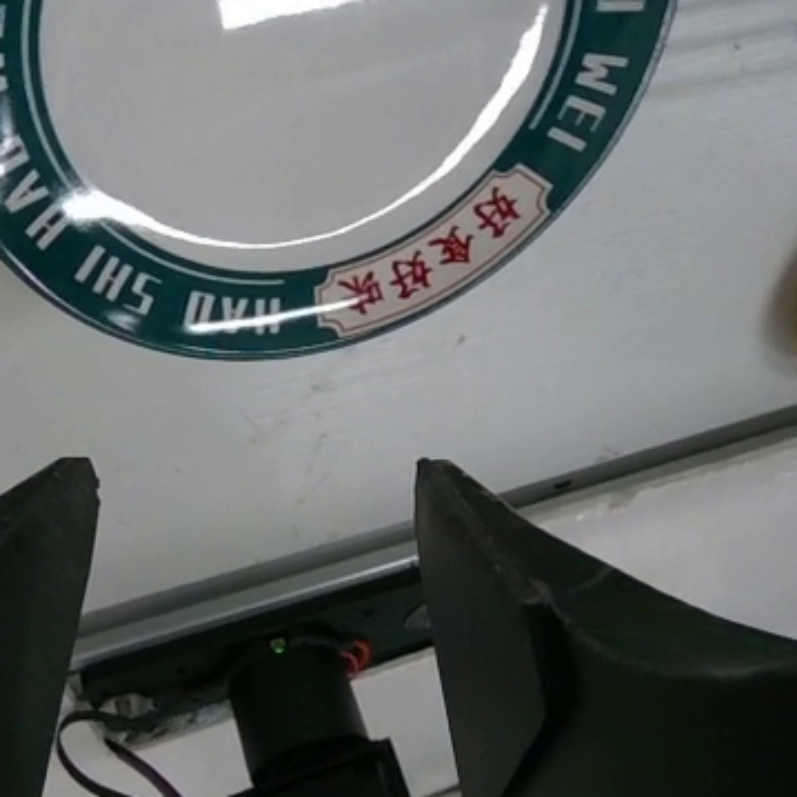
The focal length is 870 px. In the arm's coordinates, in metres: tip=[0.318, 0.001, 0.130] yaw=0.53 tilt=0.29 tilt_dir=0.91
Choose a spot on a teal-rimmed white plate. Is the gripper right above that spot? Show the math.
Teal-rimmed white plate: at (260, 89)
Where the gripper would land: (151, 164)
Gap right in the image ~ 0.030 m
Gap up in the image ~ 0.015 m
Image right, in the arm's axes = (cos(yaw), sin(yaw)) = (cos(0.53), sin(0.53)) = (0.863, 0.506)
Image up, in the arm's axes = (-sin(yaw), cos(yaw)) = (-0.506, 0.863)
Move = gap right * image right + gap up * image up = 0.030 * (0.863, 0.506) + 0.015 * (-0.506, 0.863) = (0.018, 0.028) m
Goal = tip + move = (0.318, 0.001) + (0.018, 0.028) = (0.336, 0.029) m
Length of the move = sqrt(0.018**2 + 0.028**2) = 0.033 m
Lined up (within 0.02 m)? 0.033 >= 0.02, so no
